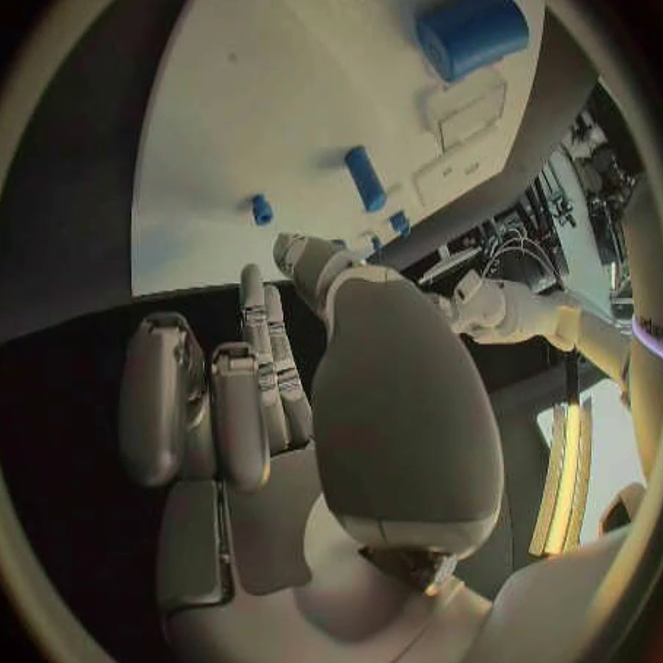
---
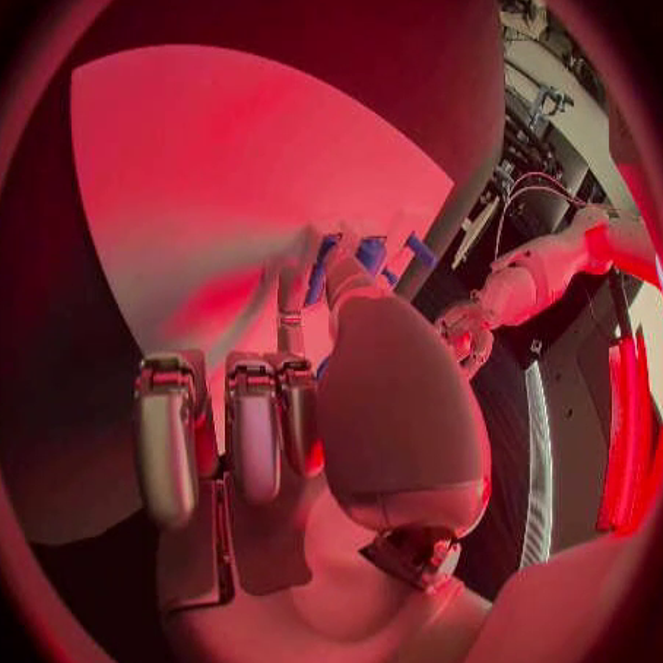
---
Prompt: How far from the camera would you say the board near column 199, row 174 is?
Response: I'd say 5.7 centimetres.

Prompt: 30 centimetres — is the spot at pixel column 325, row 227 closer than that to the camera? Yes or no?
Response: Yes.

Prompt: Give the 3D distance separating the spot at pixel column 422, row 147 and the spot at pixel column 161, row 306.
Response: Approximately 22.1 centimetres.

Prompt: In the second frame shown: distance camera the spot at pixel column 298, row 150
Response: I'd estimate 8.1 centimetres.

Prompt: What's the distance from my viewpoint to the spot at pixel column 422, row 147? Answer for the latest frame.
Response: Maybe 14.0 centimetres.

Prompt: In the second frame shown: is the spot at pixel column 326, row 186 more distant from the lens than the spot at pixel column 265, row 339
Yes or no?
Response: No.

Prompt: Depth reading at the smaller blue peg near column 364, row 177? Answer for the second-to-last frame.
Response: Approximately 11.4 centimetres.

